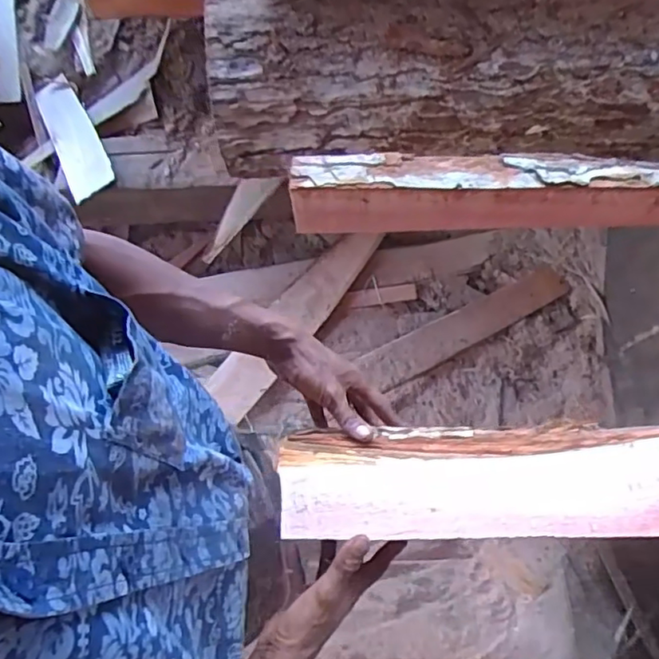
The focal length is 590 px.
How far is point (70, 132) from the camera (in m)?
1.374
